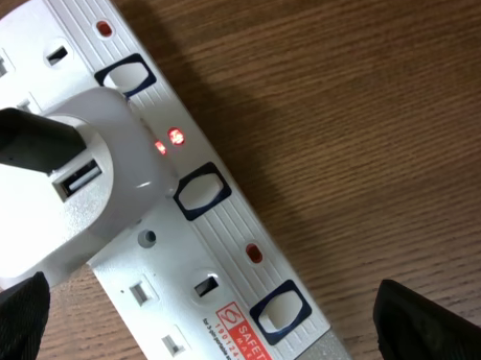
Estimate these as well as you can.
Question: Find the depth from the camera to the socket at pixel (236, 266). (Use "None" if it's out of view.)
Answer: approx. 12.6 cm

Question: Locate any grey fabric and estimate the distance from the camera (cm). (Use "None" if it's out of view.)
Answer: None

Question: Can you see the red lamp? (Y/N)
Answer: Y

